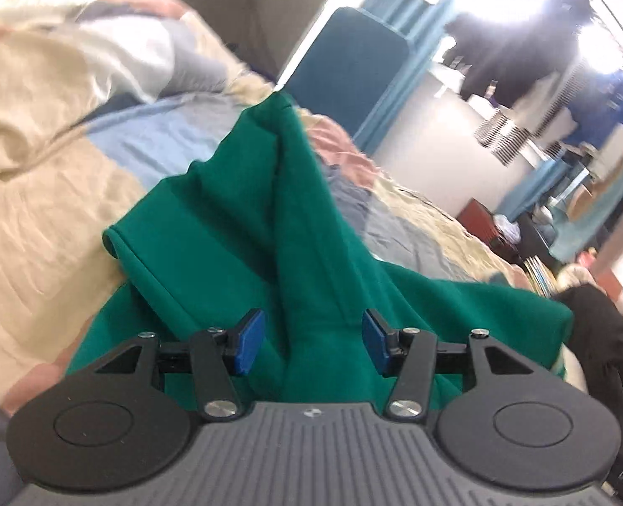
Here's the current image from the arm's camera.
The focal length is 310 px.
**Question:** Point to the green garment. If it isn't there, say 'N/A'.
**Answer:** (x=239, y=214)

